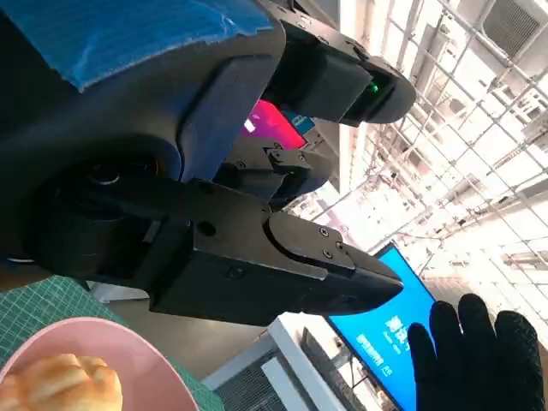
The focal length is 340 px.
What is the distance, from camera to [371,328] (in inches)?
45.33

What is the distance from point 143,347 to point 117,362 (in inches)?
0.98

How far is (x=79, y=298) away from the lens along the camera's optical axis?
0.416 metres

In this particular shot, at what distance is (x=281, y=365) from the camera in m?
1.091

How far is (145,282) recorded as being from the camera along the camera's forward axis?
0.232 ft

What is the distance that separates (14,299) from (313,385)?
3.091ft

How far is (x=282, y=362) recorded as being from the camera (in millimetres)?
1093

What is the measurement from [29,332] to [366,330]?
104.2 centimetres

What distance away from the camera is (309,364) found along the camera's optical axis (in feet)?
3.509

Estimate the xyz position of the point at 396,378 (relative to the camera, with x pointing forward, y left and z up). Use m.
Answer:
(1.135, -0.420, -0.583)

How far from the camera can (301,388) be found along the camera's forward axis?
107.1 cm

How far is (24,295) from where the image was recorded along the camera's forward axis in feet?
1.136

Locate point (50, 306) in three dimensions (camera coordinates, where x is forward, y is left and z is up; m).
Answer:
(0.368, 0.245, -0.110)

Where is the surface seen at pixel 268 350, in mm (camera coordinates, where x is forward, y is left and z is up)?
(1134, 15, -484)

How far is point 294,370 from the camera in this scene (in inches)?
41.80
